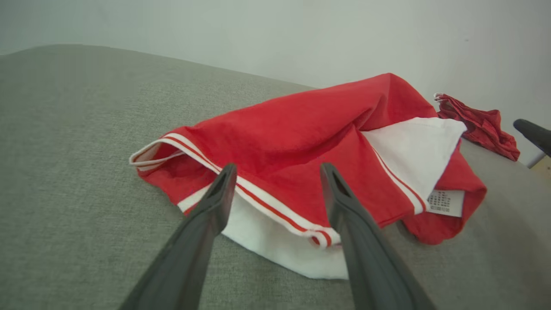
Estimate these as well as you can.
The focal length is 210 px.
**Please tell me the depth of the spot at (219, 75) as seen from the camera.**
0.334 metres

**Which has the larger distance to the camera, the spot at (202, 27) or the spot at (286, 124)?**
the spot at (202, 27)

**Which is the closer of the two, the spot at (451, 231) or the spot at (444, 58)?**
the spot at (451, 231)

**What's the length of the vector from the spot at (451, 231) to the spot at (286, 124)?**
0.170 metres

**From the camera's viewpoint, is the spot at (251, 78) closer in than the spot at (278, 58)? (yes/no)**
yes

